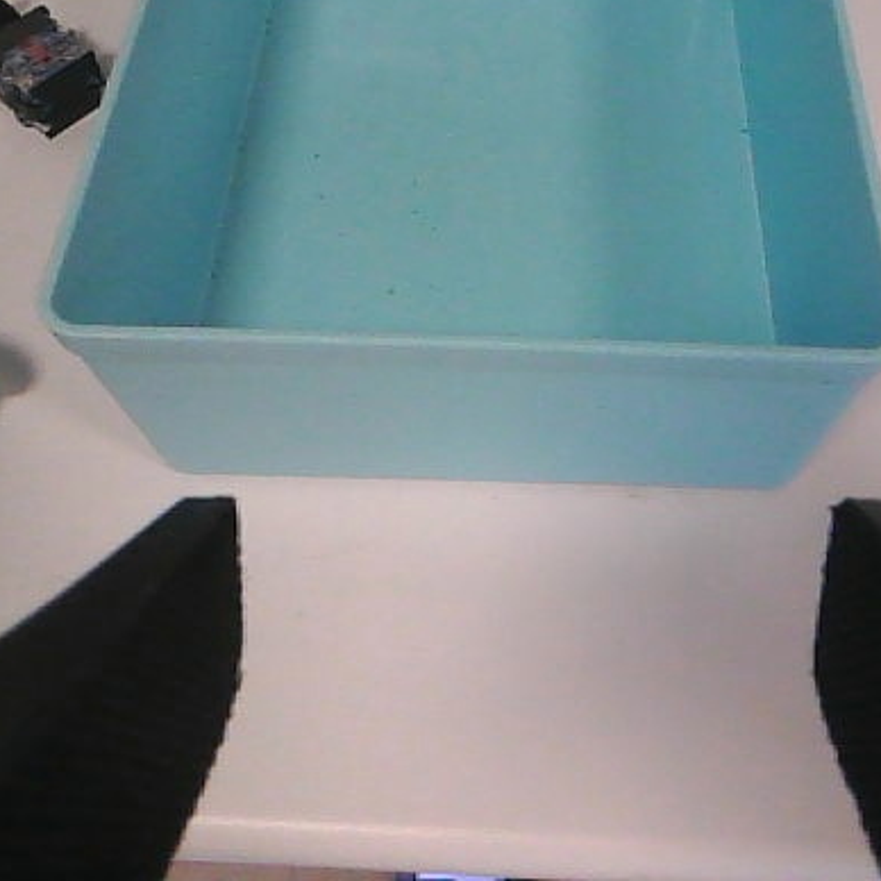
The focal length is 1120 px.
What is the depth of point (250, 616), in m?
0.358
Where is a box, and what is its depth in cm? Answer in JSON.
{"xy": [480, 182], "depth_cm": 45.7}
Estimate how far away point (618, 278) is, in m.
0.434
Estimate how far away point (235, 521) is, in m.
0.115
